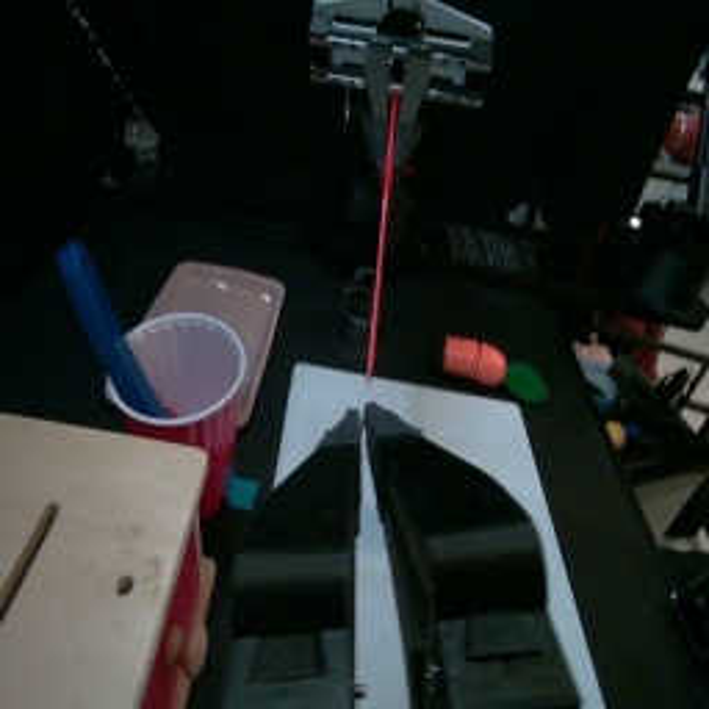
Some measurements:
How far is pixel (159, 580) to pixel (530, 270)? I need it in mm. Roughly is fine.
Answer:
726 mm
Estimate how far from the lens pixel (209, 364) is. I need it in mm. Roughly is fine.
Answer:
371 mm
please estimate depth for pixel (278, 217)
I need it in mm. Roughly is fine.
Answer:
739 mm
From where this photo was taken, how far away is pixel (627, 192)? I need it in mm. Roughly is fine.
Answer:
809 mm
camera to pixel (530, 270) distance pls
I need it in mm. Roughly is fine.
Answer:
773 mm
